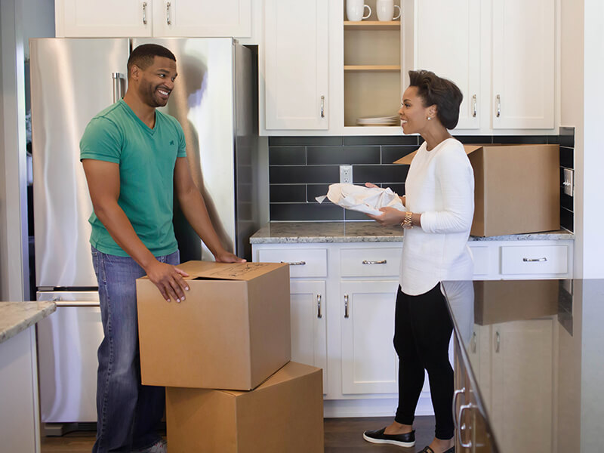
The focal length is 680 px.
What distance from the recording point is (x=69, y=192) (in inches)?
111

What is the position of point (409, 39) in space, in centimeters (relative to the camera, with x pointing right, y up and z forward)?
(51, 88, 320)

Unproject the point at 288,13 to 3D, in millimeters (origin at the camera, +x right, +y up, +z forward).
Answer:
(-64, 976, 3129)

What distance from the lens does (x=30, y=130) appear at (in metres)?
3.13

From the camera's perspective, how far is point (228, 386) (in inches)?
81.7

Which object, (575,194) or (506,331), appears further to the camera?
(575,194)

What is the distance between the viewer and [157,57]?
2.31 meters

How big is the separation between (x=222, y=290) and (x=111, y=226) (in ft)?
1.44

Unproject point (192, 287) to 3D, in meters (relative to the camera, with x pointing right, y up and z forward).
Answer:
(-0.33, -0.18, 2.05)

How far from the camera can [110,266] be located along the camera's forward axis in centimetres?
233

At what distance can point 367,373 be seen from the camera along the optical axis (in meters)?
3.01

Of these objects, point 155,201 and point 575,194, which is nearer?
point 155,201

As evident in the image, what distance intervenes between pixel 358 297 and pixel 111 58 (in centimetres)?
143

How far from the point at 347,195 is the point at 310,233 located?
0.70 metres

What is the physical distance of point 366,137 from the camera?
3.51 metres

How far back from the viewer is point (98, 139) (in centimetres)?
216

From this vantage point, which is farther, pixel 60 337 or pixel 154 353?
pixel 60 337

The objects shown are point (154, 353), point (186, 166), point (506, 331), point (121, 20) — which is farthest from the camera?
point (121, 20)

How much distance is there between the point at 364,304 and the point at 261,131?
0.93 meters

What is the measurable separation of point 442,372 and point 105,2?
2.17 m

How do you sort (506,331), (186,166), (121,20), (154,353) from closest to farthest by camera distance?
(506,331) < (154,353) < (186,166) < (121,20)

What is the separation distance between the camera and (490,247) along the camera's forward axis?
9.77ft

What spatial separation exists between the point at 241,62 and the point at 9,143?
3.84 feet
